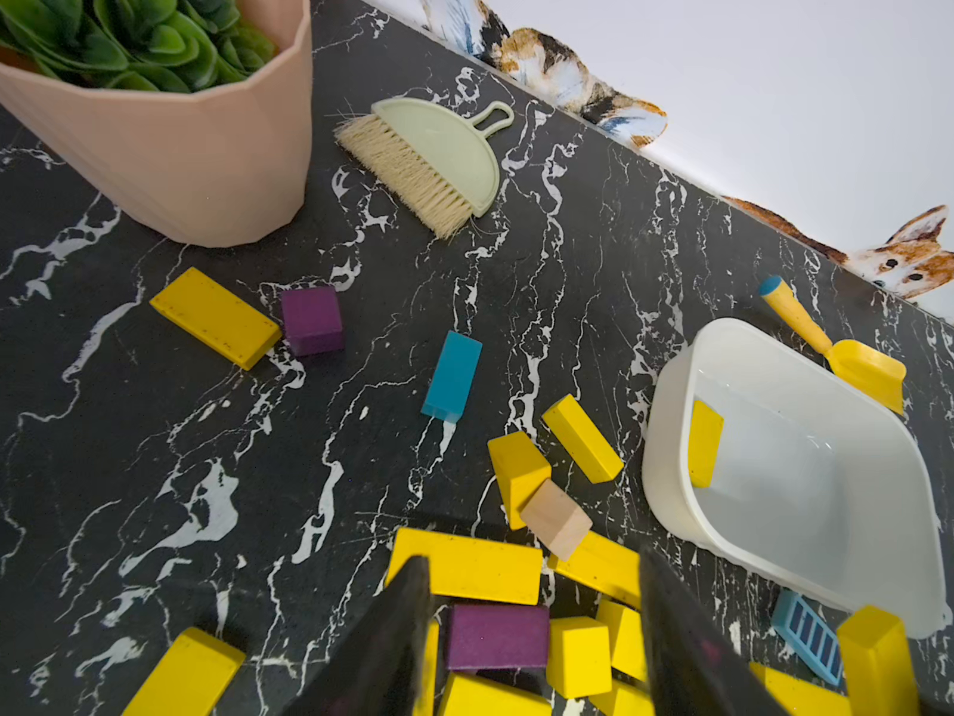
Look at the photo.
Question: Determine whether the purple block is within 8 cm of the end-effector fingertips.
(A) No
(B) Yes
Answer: (A) No

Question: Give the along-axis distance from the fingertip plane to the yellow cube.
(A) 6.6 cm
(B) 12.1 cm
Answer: (A) 6.6 cm

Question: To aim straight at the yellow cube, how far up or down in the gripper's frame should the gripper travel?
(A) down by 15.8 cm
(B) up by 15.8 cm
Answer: (A) down by 15.8 cm

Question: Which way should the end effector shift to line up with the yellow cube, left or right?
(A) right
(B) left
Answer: (A) right

